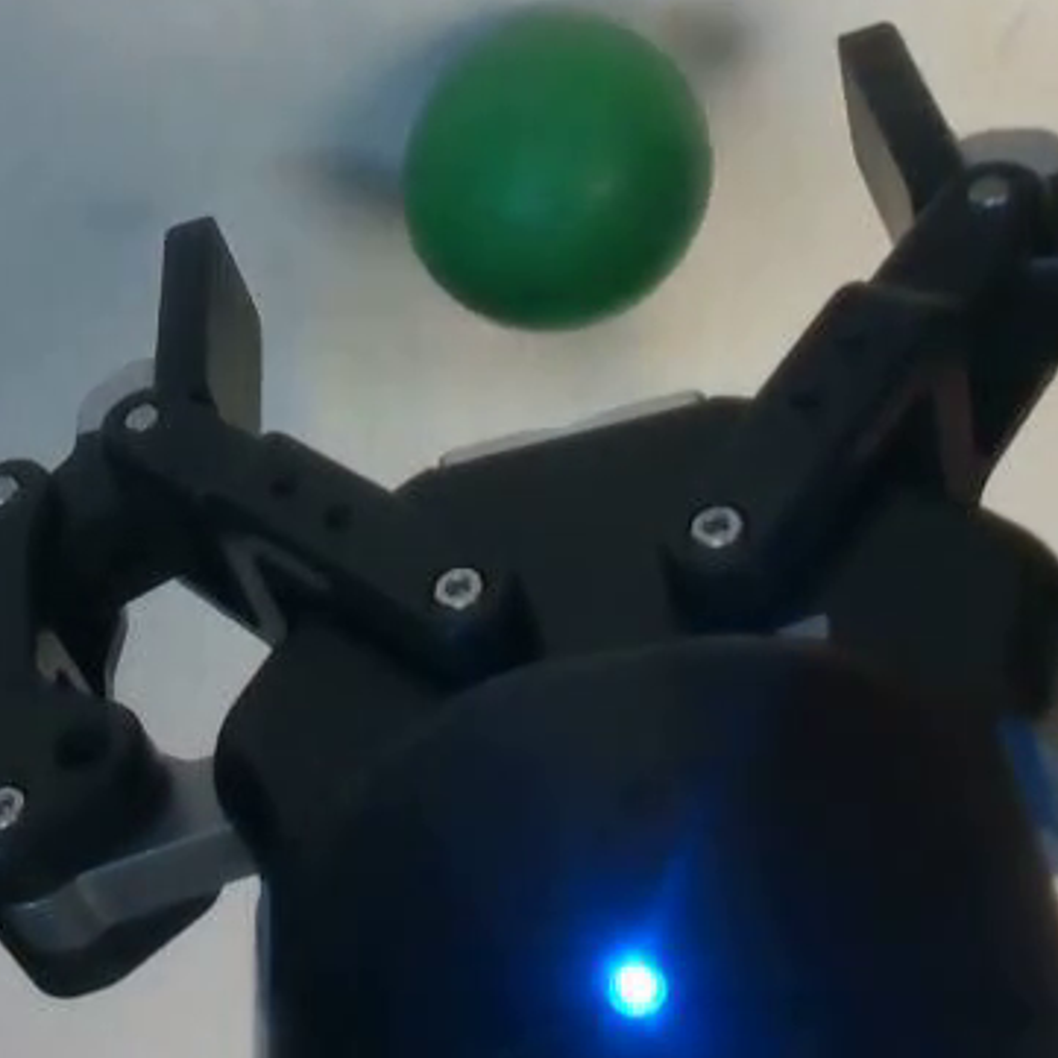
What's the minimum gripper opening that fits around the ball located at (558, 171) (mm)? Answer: 41
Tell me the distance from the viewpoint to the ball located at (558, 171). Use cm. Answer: 23.3
